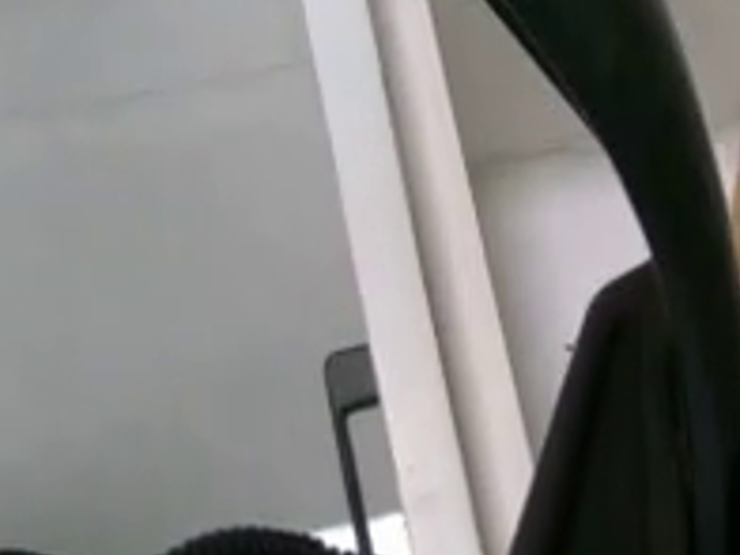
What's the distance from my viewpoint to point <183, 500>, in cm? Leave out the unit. 84.8
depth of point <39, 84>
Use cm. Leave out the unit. 95.4
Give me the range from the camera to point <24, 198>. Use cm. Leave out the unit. 93.3
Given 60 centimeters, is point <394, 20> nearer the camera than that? Yep
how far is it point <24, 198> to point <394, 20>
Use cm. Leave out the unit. 60.6
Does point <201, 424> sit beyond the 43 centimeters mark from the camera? Yep
